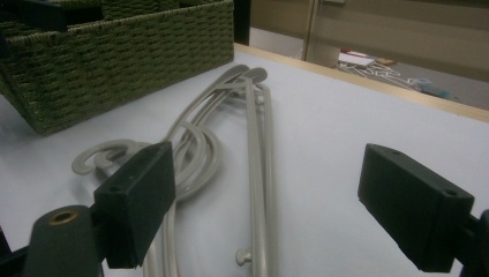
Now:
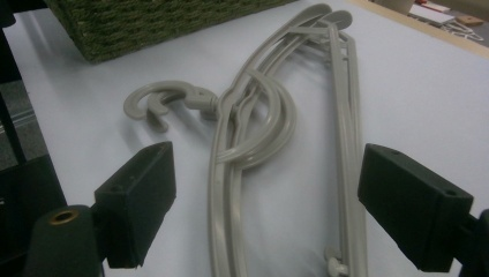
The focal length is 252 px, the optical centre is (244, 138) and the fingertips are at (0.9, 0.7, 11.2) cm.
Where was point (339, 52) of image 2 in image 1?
[255, 99]
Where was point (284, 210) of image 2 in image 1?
[216, 230]
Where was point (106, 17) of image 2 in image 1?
[56, 96]
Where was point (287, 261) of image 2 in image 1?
[221, 270]
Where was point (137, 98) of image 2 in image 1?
[85, 158]
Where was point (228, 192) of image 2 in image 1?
[165, 220]
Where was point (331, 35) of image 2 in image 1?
[247, 87]
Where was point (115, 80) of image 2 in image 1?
[66, 146]
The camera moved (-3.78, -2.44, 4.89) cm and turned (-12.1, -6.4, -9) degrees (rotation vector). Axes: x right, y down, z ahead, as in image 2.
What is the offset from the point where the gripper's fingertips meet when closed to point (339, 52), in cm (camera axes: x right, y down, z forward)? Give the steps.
In image 1: (255, 99)
Lens distortion: small
Corrected for the turn = (255, 99) rotated by (12.1, 6.4, 9) degrees = (296, 46)
Disparity in x = 296 - 339 = -43 px
Pixels from centre = 296 - 244 = 52 px
Depth = (focal length * move right - pixels from centre * move ahead) / disparity = (252 * (-3.78) - 52 * 4.89) / (-43) = (-952.56 - 254.28) / (-43) = -1206.84 / (-43) = 28.1 cm
Right of the camera ≈ 10.7 cm
Down from the camera ≈ -9.7 cm
Offset = (right, down, depth) - fingertips = (10.7, -9.7, 28.1) - (0.9, 0.7, 11.2) = (9.8, -10.4, 16.9) cm
Is that point where the fingertips would close? no
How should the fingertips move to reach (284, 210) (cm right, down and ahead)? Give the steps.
In image 1: (216, 230)
Lens distortion: small
Corrected for the turn = (216, 230) rotated by (12.1, 6.4, 9) degrees = (236, 170)
Disparity in x = 236 - 284 = -48 px
Pixels from centre = 236 - 244 = -8 px
Depth = (focal length * move right - pixels from centre * move ahead) / disparity = (252 * (-3.78) - (-8) * 4.89) / (-48) = (-952.56 - (-39.12)) / (-48) = -913.44 / (-48) = 19.0 cm
Right of the camera = (x - centre x) * depth / focal length = (284 - 244) * 19.0 / 252 = 3.0 cm
Down from the camera = (y - centre y) * depth / focal length = (210 - 138) * 19.0 / 252 = 5.4 cm
Offset = (right, down, depth) - fingertips = (3.0, 5.4, 19.0) - (0.9, 0.7, 11.2) = (2.1, 4.7, 7.8) cm
Is that point where the fingertips would close? no
